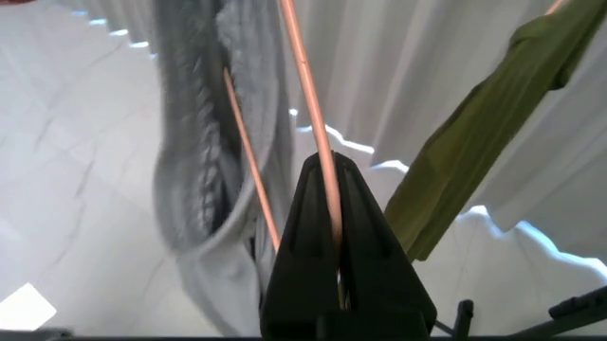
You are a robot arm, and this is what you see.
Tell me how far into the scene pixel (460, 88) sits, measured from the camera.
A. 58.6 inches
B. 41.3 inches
B. 41.3 inches
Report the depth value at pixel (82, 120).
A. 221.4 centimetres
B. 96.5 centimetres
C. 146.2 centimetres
C. 146.2 centimetres
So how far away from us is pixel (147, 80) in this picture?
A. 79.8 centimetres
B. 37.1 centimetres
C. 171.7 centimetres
C. 171.7 centimetres
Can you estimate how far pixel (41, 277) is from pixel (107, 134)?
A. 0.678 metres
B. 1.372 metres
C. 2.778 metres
A. 0.678 metres
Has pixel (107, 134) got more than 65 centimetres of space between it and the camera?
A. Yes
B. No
A. Yes
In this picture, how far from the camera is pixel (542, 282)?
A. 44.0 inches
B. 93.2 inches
A. 44.0 inches
